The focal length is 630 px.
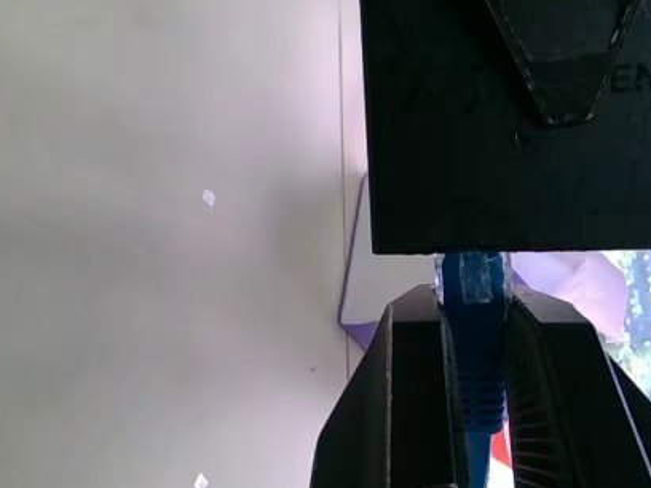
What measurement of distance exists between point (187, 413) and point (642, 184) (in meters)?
0.161

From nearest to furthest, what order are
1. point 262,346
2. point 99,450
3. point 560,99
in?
point 560,99 < point 99,450 < point 262,346

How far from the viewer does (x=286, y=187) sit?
0.930 ft

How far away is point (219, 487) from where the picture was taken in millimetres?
203

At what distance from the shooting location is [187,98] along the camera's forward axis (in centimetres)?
22.9

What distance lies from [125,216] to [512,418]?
0.466ft

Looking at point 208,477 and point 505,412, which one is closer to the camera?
point 505,412

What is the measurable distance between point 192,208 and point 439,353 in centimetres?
16.1

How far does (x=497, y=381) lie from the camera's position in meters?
0.087

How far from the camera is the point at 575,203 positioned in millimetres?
74

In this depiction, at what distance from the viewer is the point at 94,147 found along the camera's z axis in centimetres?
18.4

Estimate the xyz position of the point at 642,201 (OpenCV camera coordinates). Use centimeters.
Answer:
(3.7, -0.5, 7.2)

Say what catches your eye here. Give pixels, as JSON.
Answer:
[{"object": "blue Ethernet cable", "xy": [477, 356]}]

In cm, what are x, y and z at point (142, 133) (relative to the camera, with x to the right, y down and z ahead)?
(-5.8, -3.5, 20.4)

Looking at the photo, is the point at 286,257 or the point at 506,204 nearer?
the point at 506,204

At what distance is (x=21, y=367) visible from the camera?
5.82 inches

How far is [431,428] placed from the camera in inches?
2.56

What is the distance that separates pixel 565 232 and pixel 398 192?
0.069 feet
